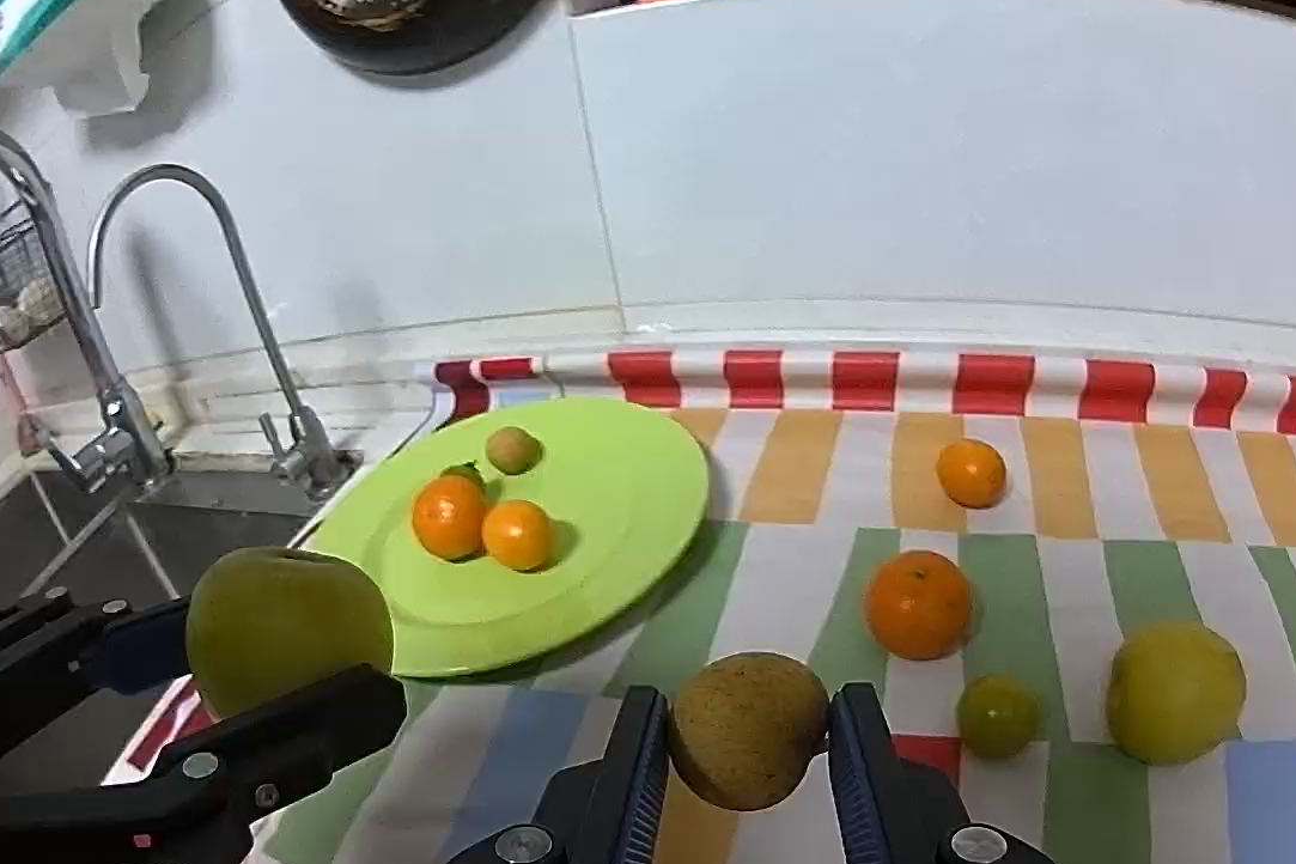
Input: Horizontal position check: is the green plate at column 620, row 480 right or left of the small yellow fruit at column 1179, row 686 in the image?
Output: left
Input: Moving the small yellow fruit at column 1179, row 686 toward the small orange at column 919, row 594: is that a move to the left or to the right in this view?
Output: left
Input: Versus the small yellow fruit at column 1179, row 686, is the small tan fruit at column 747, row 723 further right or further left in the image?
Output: left
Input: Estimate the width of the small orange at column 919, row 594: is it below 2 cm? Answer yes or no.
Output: no
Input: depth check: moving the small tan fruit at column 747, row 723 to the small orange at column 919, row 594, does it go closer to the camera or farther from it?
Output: farther
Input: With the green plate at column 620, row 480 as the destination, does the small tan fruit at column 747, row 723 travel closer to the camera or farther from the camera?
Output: farther
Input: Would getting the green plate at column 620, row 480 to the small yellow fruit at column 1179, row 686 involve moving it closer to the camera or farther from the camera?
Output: closer
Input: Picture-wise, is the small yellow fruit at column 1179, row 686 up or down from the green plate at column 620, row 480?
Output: down
